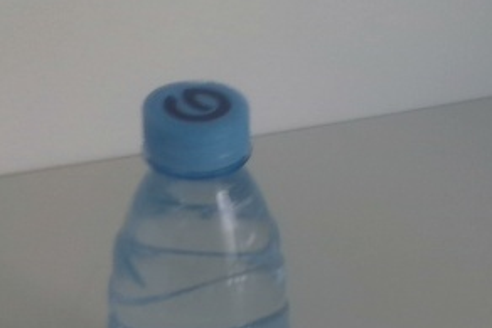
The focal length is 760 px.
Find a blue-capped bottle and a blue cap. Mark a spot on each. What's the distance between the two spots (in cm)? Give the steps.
Blue-capped bottle: pixel (196, 288), depth ~ 24.1 cm
Blue cap: pixel (196, 111), depth ~ 22.1 cm
Offset in the image plane ~ 5.2 cm
Depth offset = 24.1 - 22.1 = 2.0 cm
Distance = sqrt(offset in the image plane**2 + depth offset**2) = sqrt(5.2**2 + 2.0**2) = 5.6 cm
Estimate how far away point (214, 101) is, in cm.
22.6
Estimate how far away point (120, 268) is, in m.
0.25
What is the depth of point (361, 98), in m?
0.55
